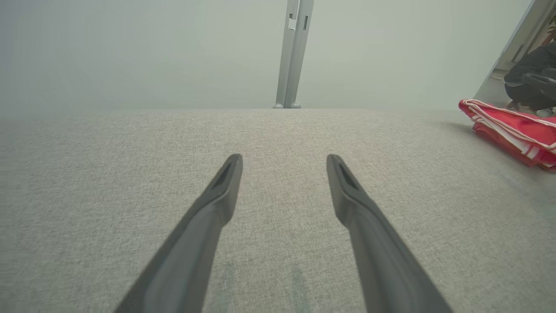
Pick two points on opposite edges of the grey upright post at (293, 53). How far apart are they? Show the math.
Physical span ~ 7.3 cm
Edge pixels: (281, 52), (304, 55)
Span in pixels = sqrt((304 - 281)**2 + (55 - 52)**2) = 23 px
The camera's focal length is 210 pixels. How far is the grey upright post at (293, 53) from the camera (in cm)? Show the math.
Depth = focal length * physical span / span in pixels = 210 * 7.3 / 23 = 66.7 cm
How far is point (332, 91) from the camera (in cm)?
75.7
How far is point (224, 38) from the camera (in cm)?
55.1
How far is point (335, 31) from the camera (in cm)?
63.4
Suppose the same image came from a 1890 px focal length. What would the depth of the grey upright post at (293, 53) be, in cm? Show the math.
Depth = focal length * physical span / span in pixels = 1890 * 7.3 / 23 = 599.9 cm
